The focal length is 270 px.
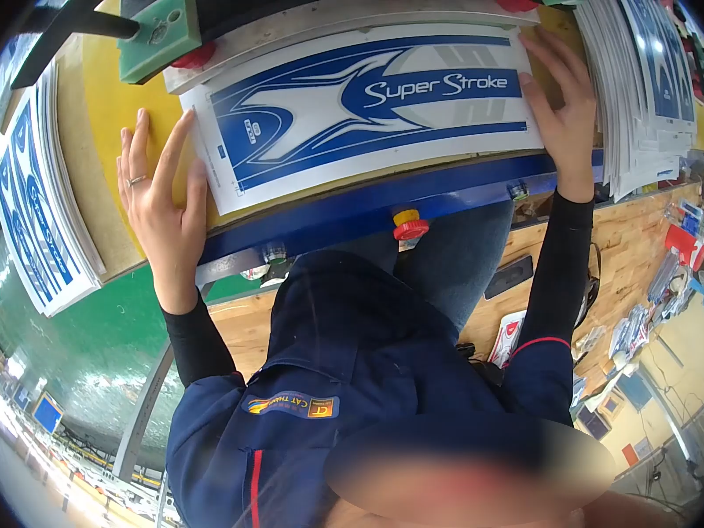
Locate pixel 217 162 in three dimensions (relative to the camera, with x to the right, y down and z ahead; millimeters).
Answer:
(-113, -85, 196)

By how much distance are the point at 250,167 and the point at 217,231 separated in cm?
7.4

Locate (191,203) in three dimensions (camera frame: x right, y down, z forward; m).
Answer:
(-0.133, -0.050, 0.192)

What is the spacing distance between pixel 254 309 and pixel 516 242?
65.1cm

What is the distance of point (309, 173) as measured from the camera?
0.683ft

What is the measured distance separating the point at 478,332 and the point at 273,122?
752 mm

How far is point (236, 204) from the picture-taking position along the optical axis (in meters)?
0.213

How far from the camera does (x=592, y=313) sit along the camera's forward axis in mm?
757

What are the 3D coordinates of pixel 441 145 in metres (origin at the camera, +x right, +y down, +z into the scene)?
(0.075, -0.100, 0.203)

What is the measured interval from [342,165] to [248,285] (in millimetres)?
1387

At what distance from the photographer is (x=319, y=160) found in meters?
0.205

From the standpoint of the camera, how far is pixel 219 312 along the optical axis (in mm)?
596

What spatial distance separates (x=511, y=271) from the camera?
0.594 meters

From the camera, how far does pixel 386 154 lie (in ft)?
0.675

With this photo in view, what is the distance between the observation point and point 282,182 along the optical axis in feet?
0.687

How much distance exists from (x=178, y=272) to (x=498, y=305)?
0.731m

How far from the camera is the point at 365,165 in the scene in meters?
0.210

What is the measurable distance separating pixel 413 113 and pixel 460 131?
0.045 meters
